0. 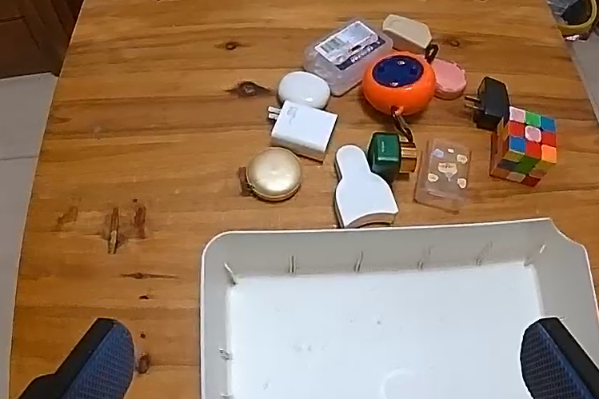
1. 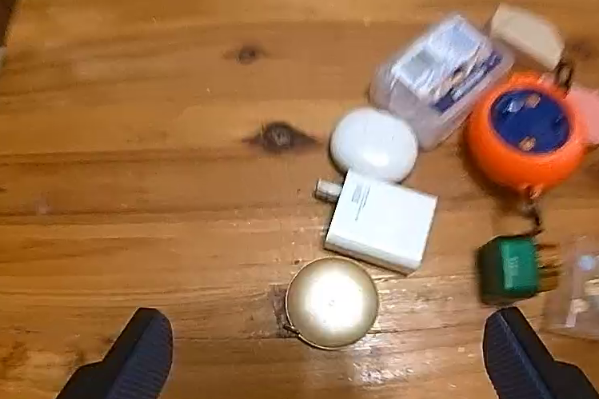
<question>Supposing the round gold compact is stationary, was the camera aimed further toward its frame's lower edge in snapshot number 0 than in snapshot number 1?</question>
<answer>Yes.</answer>
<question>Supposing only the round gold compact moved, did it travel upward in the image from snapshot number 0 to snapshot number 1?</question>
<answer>No.</answer>
